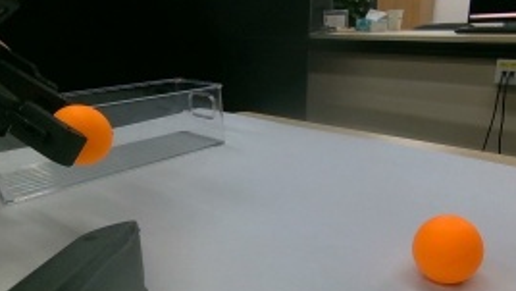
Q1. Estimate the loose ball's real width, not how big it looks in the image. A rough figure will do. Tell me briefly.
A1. 38 mm or so.

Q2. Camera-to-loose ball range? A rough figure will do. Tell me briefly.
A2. Maybe 228 mm.

